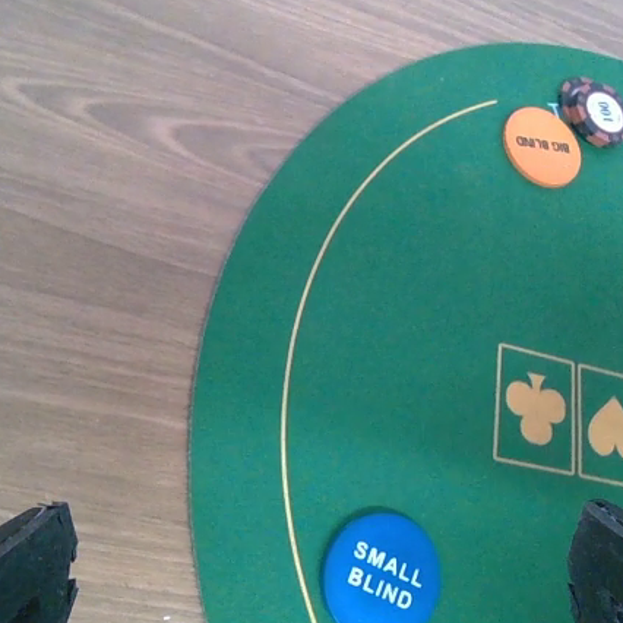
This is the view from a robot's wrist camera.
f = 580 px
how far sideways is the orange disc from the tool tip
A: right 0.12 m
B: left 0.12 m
A

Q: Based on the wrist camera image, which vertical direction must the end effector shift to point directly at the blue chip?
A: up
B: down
B

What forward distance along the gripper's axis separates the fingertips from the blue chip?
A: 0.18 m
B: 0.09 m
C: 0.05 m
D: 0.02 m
B

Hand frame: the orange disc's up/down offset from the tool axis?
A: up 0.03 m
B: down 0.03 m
A

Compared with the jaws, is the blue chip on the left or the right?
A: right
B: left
A

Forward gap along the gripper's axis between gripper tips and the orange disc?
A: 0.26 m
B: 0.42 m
A

